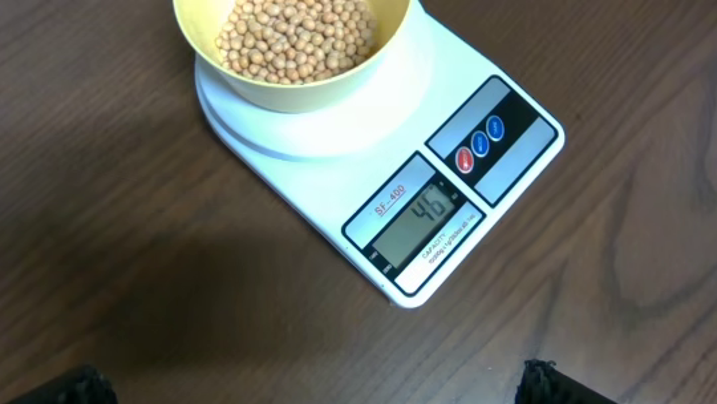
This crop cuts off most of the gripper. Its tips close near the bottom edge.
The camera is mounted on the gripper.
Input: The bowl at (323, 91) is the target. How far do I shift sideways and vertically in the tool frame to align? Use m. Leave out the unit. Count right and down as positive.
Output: (0.003, -0.046)
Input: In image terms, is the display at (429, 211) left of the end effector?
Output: No
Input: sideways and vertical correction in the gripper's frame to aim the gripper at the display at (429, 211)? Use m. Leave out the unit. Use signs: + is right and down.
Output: (0.064, 0.022)
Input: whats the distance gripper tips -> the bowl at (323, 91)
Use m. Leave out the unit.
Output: 0.151
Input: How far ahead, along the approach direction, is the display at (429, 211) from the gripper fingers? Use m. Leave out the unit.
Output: 0.159
